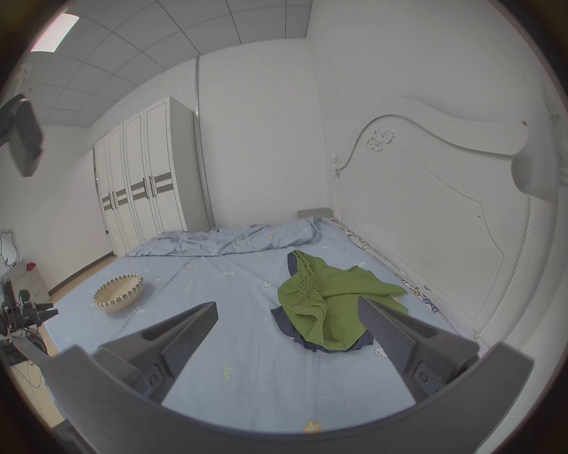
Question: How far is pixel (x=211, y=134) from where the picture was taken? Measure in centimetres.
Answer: 163.8 centimetres from the camera.

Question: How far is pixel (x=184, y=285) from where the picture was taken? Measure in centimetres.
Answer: 60.4 centimetres from the camera.

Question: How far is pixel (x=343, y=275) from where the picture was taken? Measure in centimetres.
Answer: 51.5 centimetres from the camera.

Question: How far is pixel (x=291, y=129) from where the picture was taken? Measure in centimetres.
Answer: 163.8 centimetres from the camera.

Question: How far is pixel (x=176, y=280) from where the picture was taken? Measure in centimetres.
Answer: 64.8 centimetres from the camera.

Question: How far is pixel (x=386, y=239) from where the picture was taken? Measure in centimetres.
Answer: 63.7 centimetres from the camera.

